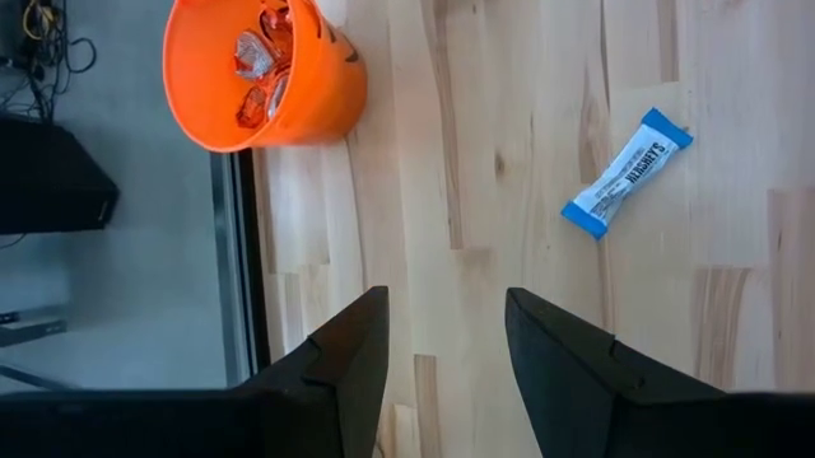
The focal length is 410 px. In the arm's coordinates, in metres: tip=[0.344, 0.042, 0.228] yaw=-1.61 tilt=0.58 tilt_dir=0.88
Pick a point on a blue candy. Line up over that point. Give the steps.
Blue candy: pixel (627, 172)
Where the gripper would land: (565, 254)
Error right in the picture: about 0.042 m
Error up in the picture: about 0.060 m
Picture right, in the arm's axes = (cos(yaw), sin(yaw)) = (cos(-1.61), sin(-1.61)) = (-0.039, -0.999)
Picture up, in the arm's axes = (-sin(yaw), cos(yaw)) = (0.999, -0.039)
Move = error right * picture right + error up * picture up = 0.042 * (-0.039, -0.999) + 0.060 * (0.999, -0.039) = (0.058, -0.044) m
New position = tip + move = (0.344, 0.042) + (0.058, -0.044) = (0.402, -0.002) m
Length of the move = sqrt(0.058^2 + (-0.044)^2) = 0.073 m
Lined up already (within 0.02 m)? 0.073 >= 0.02, so no
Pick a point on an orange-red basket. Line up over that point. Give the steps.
Orange-red basket: pixel (265, 70)
Where the gripper would land: (565, 254)
Error right in the picture: about -0.227 m
Error up in the picture: about 0.153 m
Picture right, in the arm's axes = (cos(yaw), sin(yaw)) = (cos(-1.61), sin(-1.61)) = (-0.039, -0.999)
Picture up, in the arm's axes = (-sin(yaw), cos(yaw)) = (0.999, -0.039)
Move = error right * picture right + error up * picture up = -0.227 * (-0.039, -0.999) + 0.153 * (0.999, -0.039) = (0.162, 0.221) m
New position = tip + move = (0.344, 0.042) + (0.162, 0.221) = (0.506, 0.263) m
Length of the move = sqrt(0.162^2 + 0.221^2) = 0.274 m
Lined up already (within 0.02 m)? 0.274 >= 0.02, so no
